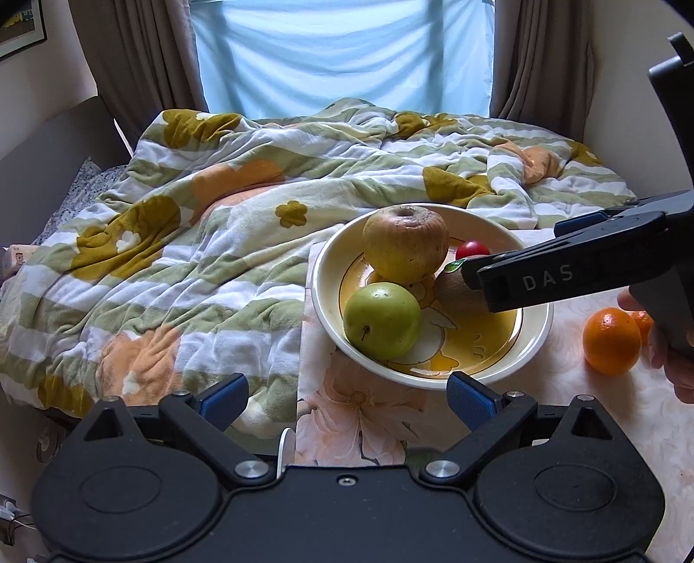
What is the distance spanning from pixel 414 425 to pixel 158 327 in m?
0.513

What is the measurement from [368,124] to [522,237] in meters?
0.794

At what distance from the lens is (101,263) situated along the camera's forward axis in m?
0.578

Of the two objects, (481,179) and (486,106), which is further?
(486,106)

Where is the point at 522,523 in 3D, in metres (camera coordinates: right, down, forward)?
(0.031, 0.039, 0.041)

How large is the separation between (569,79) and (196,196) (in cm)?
151.5

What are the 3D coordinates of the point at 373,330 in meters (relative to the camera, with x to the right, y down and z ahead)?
(0.017, 0.017, 0.202)

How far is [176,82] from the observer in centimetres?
93.0

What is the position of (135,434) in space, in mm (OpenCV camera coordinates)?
(-56, 35, 67)

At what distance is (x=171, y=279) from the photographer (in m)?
0.595

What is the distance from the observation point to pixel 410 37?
0.993 meters

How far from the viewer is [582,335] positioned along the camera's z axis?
23.0 centimetres

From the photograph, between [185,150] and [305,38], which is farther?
[305,38]

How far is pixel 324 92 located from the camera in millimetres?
1188

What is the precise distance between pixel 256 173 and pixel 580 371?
750mm

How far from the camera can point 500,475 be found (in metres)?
0.055

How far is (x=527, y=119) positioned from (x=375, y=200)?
1046mm

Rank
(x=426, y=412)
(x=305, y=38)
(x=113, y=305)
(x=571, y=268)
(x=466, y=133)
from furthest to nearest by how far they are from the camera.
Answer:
1. (x=305, y=38)
2. (x=466, y=133)
3. (x=113, y=305)
4. (x=426, y=412)
5. (x=571, y=268)

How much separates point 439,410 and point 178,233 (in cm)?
72.5

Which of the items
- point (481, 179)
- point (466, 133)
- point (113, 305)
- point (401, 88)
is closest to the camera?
point (113, 305)

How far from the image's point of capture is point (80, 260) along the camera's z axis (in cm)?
54.3

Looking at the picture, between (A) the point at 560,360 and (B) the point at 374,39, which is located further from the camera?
(B) the point at 374,39

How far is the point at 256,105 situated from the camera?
1.213 metres
